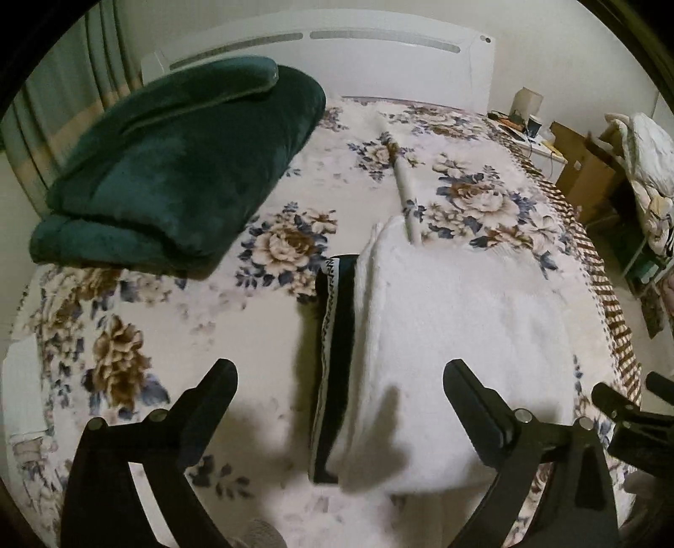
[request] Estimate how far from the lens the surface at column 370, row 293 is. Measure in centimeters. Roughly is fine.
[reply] 18 centimeters
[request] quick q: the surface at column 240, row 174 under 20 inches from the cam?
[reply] yes
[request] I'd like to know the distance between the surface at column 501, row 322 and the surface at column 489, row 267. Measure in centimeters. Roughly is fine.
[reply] 7 centimeters
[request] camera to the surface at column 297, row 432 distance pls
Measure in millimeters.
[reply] 259 millimeters
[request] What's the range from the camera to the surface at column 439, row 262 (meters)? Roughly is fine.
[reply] 0.21 meters
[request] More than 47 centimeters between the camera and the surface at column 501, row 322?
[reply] no
